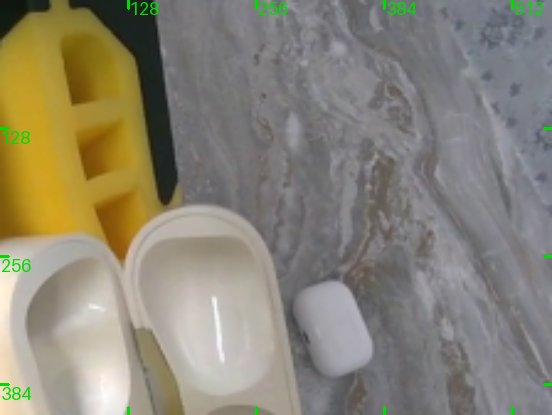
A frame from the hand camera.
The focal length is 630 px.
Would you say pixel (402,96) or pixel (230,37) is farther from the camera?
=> pixel (402,96)
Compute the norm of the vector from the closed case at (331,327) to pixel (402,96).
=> approx. 253 mm
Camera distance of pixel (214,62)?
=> approx. 462 mm
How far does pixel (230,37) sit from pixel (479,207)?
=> approx. 257 mm
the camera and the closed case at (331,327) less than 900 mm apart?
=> yes
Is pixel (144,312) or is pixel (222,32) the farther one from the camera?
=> pixel (222,32)
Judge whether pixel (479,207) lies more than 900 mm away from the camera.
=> no
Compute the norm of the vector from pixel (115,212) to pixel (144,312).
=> approx. 18 mm
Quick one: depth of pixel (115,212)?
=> approx. 98 mm
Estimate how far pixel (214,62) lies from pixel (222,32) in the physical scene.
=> approx. 32 mm
